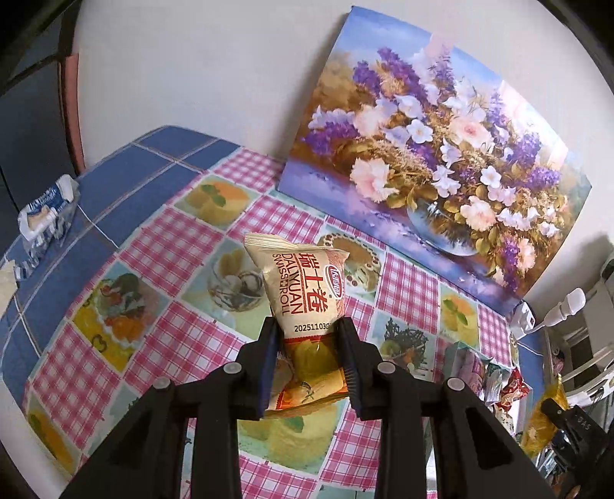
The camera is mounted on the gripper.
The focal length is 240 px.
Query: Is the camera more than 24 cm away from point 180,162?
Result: yes
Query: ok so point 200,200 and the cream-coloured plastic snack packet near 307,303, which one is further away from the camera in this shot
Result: point 200,200
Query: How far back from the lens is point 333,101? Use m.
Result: 0.313 m
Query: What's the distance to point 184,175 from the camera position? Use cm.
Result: 39.5 cm
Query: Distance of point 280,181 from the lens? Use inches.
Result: 16.3 in
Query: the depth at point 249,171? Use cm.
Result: 44.6 cm
